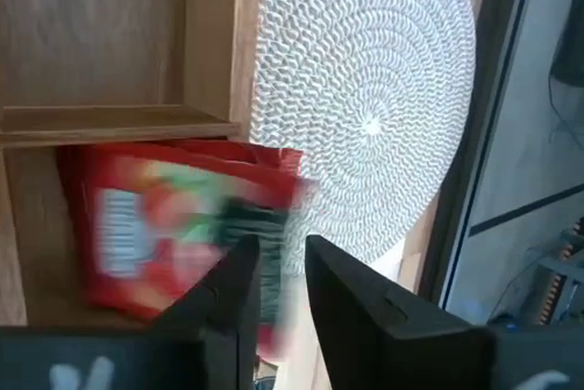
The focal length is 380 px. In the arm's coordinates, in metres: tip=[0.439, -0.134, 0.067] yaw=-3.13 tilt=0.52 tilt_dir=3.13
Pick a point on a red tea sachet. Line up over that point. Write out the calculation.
Red tea sachet: at (170, 233)
Spot straight below the gripper: (283, 247)
Gap right in the picture ≈ -0.026 m
Gap up in the picture ≈ 0.000 m
Picture right, in the arm's axes = (cos(yaw), sin(yaw)) = (cos(-3.13), sin(-3.13)) = (-1.000, -0.012)
Picture up, in the arm's axes = (-sin(yaw), cos(yaw)) = (0.012, -1.000)
Move = gap right · picture right + gap up · picture up = -0.026 · (-1.000, -0.012) + 0.000 · (0.012, -1.000) = (0.026, 0.000) m
New position = tip + move = (0.439, -0.134) + (0.026, 0.000) = (0.465, -0.134) m
Distance to move = √(0.026² + 0.000²) = 0.026 m
Lined up to begin with (within 0.02 m)? 0.026 ≥ 0.02, so no
